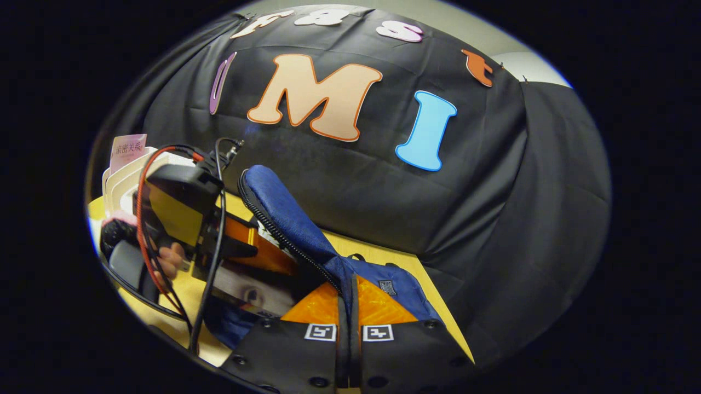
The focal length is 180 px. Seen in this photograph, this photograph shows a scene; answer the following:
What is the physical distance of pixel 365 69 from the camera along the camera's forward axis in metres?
0.402

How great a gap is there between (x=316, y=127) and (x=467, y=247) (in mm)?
804

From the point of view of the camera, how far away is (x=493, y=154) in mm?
521

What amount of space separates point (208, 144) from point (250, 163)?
0.245m

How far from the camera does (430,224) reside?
0.593m

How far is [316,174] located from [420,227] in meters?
0.415

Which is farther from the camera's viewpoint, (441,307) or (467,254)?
(467,254)

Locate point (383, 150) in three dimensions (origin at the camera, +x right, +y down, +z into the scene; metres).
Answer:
(0.096, -0.181, 0.508)

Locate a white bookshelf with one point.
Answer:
[123, 183]

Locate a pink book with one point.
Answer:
(127,150)

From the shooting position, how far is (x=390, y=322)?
71mm

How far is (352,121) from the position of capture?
0.476 meters

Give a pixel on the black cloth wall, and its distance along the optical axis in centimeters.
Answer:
[383,180], 54.0 centimeters

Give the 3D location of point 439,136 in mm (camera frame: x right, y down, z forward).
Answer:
(290, -249, 494)

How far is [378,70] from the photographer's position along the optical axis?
0.407 meters

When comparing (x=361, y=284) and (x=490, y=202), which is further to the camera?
(x=490, y=202)

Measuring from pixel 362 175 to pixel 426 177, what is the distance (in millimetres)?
215

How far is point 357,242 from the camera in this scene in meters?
0.600

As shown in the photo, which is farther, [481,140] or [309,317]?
[481,140]

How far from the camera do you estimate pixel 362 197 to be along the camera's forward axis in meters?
0.560
